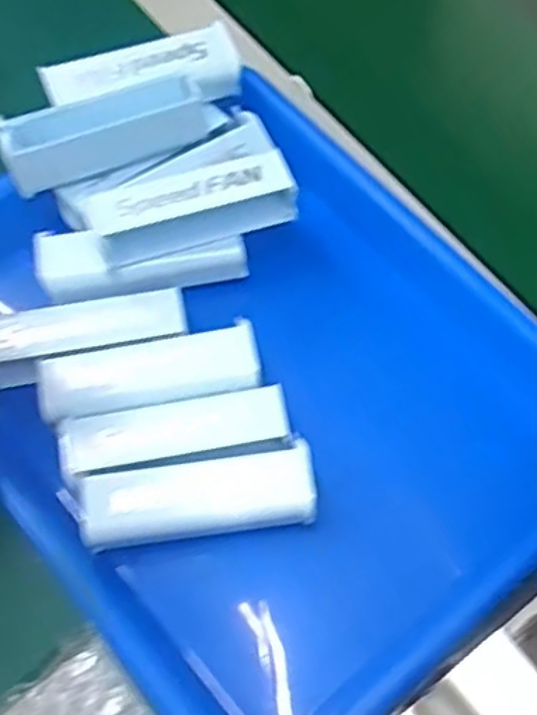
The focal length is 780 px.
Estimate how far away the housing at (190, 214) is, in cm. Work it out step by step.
Endpoints: (92, 233), (294, 180)
True span ~ 10.6 cm
Apparent span = sqrt((294 - 92)**2 + (233 - 180)**2) = 209 px
Distance = focal length * true span / apparent span = 780 * 10.6 / 209 = 39.6 cm
